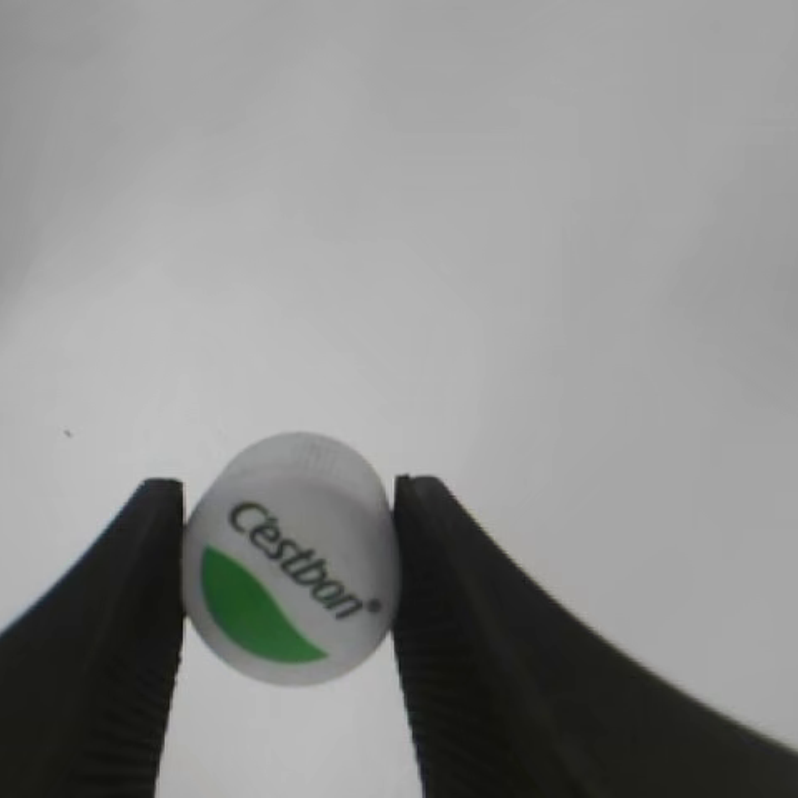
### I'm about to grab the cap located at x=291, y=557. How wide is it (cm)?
2.9 cm or so.

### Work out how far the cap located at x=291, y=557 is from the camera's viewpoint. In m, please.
Roughly 0.107 m.

